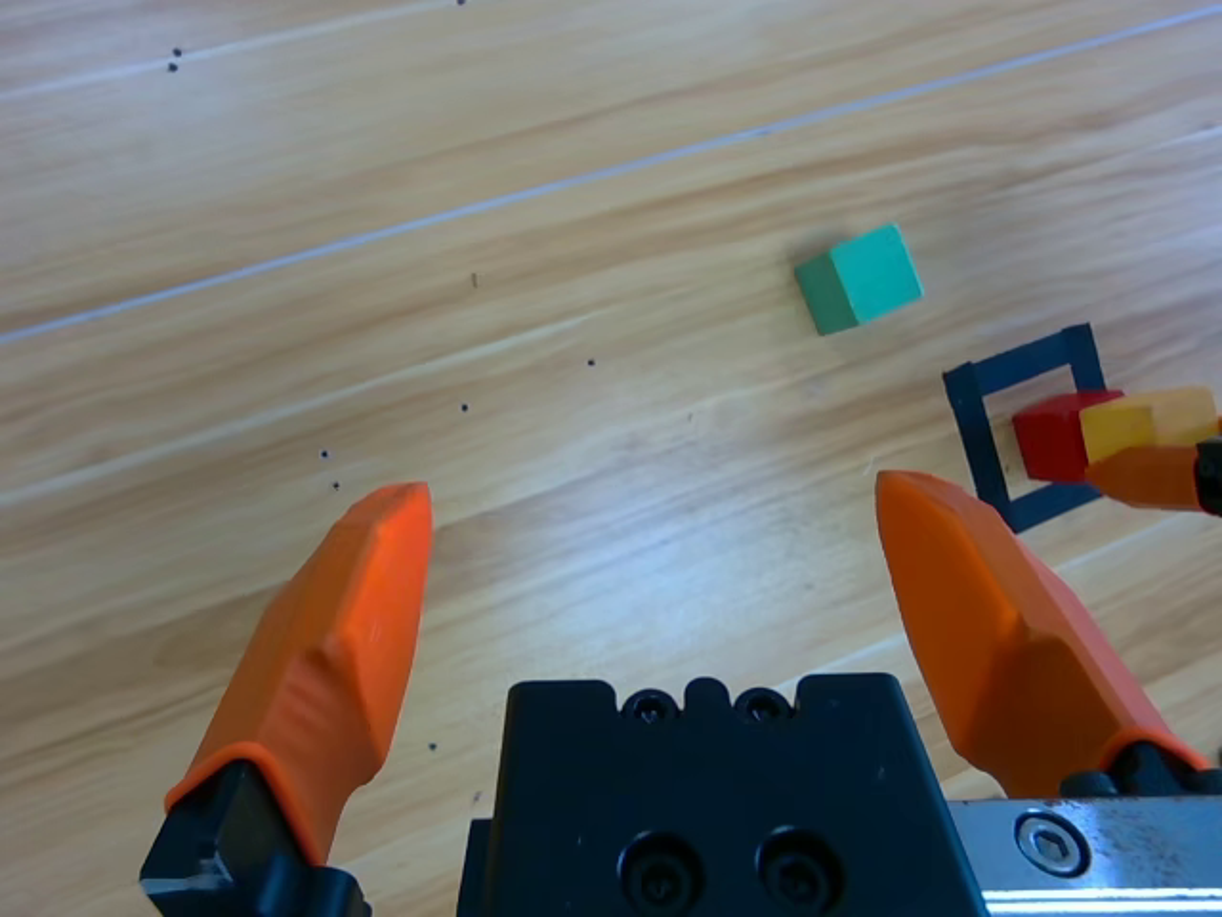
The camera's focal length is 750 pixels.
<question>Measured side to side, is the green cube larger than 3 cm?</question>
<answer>yes</answer>
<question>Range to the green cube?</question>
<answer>36.4 cm</answer>
